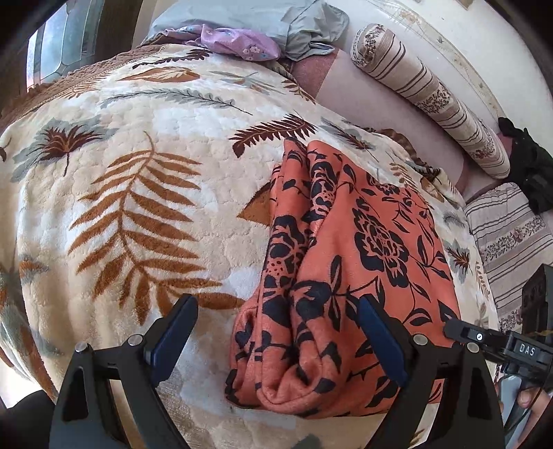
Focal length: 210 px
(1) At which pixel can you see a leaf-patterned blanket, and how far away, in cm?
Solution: (138, 165), 15 cm
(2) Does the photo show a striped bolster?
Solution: Yep
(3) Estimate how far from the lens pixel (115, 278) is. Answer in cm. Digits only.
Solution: 10
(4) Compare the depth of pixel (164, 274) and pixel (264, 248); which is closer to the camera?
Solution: pixel (164, 274)
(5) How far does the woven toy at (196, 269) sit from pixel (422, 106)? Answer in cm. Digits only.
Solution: No woven toy visible
